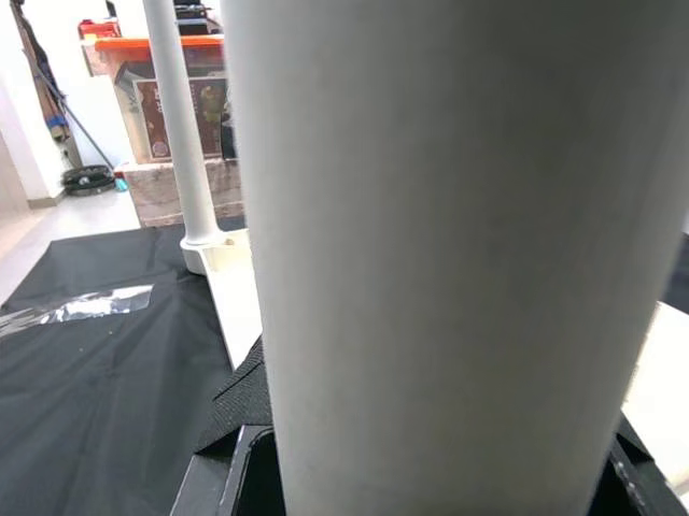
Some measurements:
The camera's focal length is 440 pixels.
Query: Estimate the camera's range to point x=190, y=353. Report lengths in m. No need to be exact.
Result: 0.38 meters
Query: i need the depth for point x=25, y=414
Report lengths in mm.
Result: 327 millimeters
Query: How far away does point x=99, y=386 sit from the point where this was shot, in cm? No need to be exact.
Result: 35 centimeters
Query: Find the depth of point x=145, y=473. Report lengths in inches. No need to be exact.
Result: 11 inches
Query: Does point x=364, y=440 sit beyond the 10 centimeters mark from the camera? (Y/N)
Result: N
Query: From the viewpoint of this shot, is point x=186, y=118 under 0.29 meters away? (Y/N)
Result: N
